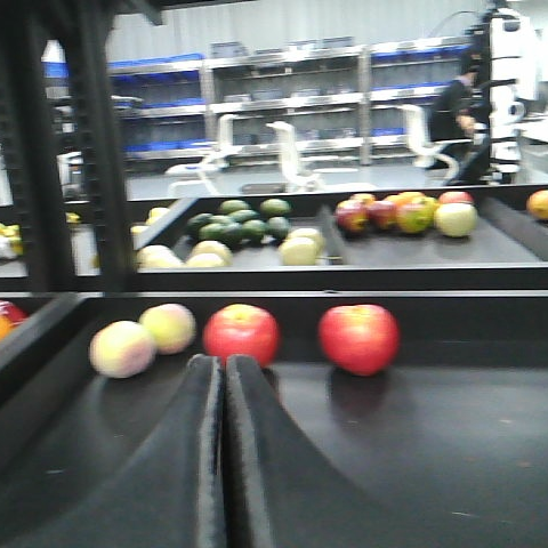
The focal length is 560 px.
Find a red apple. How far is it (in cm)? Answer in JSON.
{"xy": [545, 204], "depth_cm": 137.0}
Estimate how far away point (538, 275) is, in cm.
88.0
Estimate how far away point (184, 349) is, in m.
0.851
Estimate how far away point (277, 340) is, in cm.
77.8
